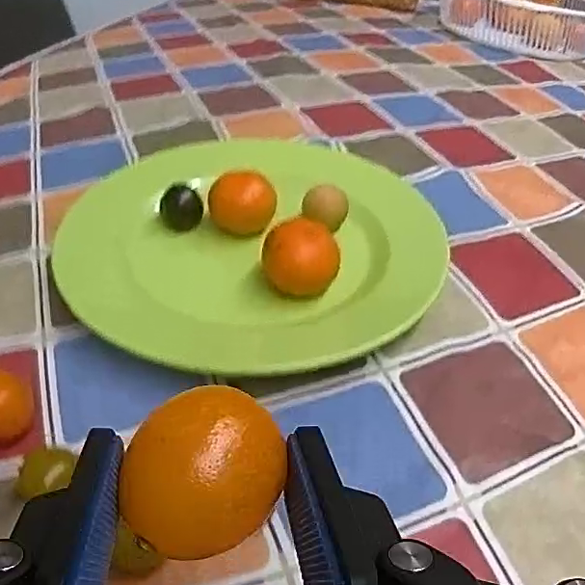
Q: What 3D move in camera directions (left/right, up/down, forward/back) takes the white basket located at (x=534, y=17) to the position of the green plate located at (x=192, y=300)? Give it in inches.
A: left 16.9 in, down 13.7 in and back 12.5 in
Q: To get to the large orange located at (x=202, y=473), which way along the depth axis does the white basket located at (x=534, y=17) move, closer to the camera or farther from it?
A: closer
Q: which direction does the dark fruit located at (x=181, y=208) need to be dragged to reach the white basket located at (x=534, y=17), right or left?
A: right
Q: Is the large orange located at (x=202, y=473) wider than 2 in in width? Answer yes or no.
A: no
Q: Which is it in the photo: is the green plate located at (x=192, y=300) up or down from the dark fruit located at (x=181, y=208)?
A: down
